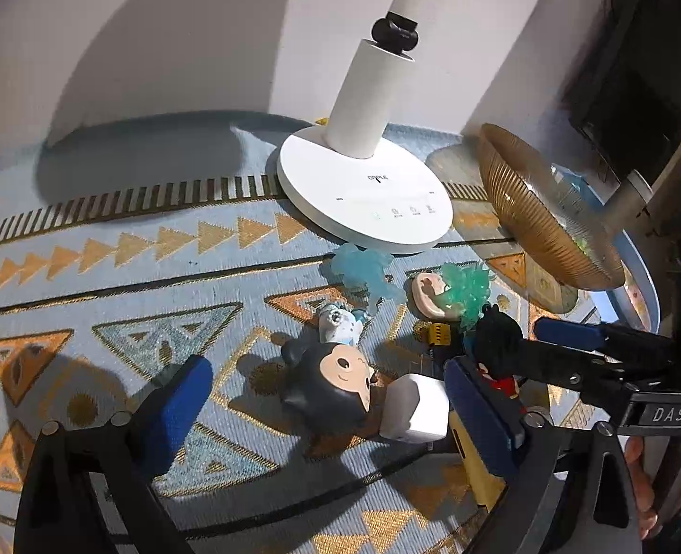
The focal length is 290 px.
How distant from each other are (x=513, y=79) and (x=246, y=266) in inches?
16.68

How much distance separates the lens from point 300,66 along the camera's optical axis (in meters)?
0.219

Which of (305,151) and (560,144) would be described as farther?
(560,144)

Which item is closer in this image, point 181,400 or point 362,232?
point 181,400

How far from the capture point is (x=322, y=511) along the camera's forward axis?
0.333 feet

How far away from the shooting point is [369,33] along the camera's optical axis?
20.4 cm

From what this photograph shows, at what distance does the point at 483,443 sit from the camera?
0.238 ft

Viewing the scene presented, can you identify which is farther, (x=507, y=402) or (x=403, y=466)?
(x=403, y=466)

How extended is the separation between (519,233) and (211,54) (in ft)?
1.088

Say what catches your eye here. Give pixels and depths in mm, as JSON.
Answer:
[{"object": "white cube", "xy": [417, 409], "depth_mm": 118}]

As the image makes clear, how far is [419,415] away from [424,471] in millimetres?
44

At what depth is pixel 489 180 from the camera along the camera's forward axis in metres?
0.262

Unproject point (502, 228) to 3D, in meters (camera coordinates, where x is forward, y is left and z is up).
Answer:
(0.297, -0.187, 0.055)

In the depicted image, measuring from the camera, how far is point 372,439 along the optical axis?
0.425ft

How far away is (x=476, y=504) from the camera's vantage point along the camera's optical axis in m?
0.118

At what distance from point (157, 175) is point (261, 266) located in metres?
0.116

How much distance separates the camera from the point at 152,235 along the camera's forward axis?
5.99 inches

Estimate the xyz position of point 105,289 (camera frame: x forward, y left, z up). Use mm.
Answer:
(123, 130, -7)
